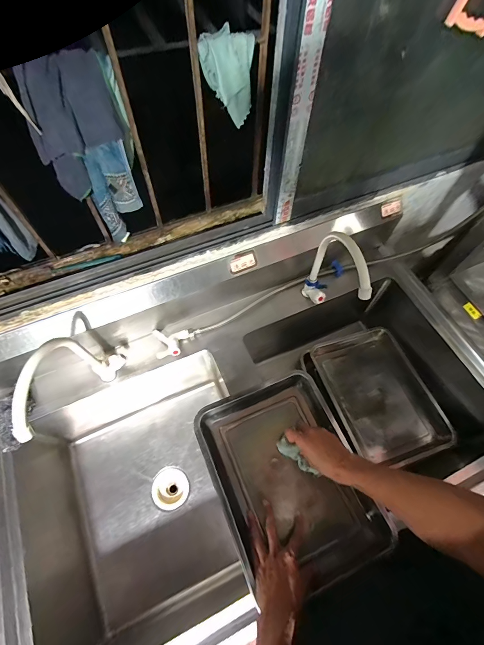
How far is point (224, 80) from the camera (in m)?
0.547
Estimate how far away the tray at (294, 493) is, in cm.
66.3
